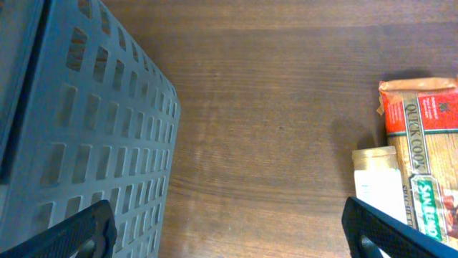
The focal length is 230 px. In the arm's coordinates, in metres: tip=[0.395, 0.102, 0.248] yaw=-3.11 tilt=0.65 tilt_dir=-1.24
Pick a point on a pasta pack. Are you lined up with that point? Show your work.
Pasta pack: pixel (418, 99)
Where the gripper would land if it went straight down: (266, 179)
Error right in the picture ~ 0.193 m
Error up in the picture ~ 0.103 m
Picture right, in the arm's axes = (cos(yaw), sin(yaw)) = (cos(-3.11), sin(-3.11)) = (-1.000, -0.032)
Picture up, in the arm's axes = (-sin(yaw), cos(yaw)) = (0.032, -1.000)
Move = error right * picture right + error up * picture up = 0.193 * (-1.000, -0.032) + 0.103 * (0.032, -1.000) = (-0.190, -0.109) m
Goal = tip + move = (0.395, 0.102) + (-0.190, -0.109) = (0.205, -0.007) m
Length of the move = sqrt((-0.190)**2 + (-0.109)**2) = 0.219 m
Lined up (within 0.02 m)? 0.219 >= 0.02, so no
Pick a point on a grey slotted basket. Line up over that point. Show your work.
Grey slotted basket: pixel (91, 155)
Where the gripper would land if it went straight down: (266, 179)
Error right in the picture ~ -0.115 m
Error up in the picture ~ 0.025 m
Picture right, in the arm's axes = (cos(yaw), sin(yaw)) = (cos(-3.11), sin(-3.11)) = (-1.000, -0.032)
Picture up, in the arm's axes = (-sin(yaw), cos(yaw)) = (0.032, -1.000)
Move = error right * picture right + error up * picture up = -0.115 * (-1.000, -0.032) + 0.025 * (0.032, -1.000) = (0.116, -0.021) m
Goal = tip + move = (0.395, 0.102) + (0.116, -0.021) = (0.511, 0.081) m
Length of the move = sqrt(0.116**2 + (-0.021)**2) = 0.118 m
Lined up already (within 0.02 m)? 0.118 >= 0.02, so no
